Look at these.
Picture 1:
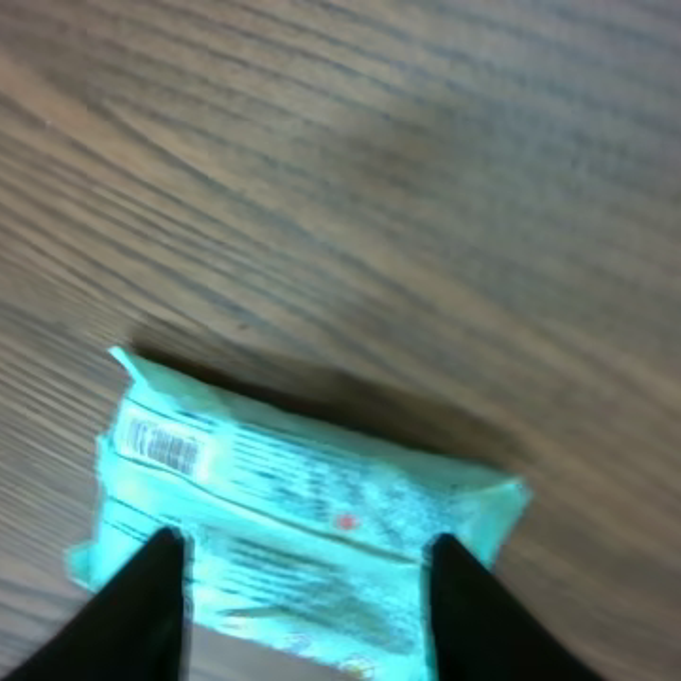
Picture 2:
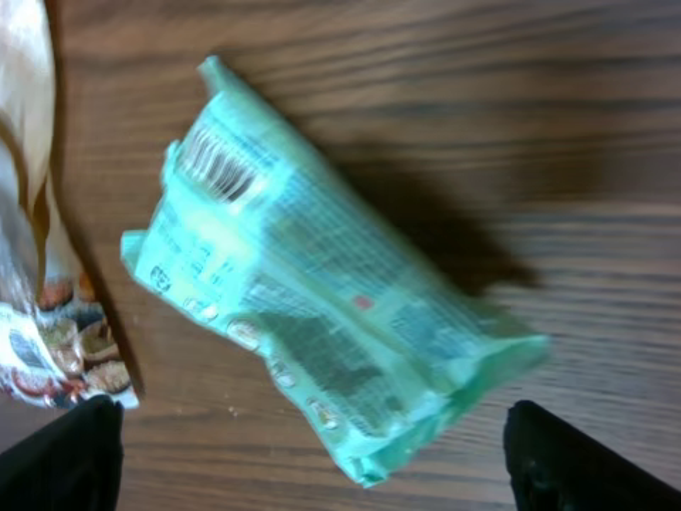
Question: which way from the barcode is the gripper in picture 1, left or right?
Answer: Right

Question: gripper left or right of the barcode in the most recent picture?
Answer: Right

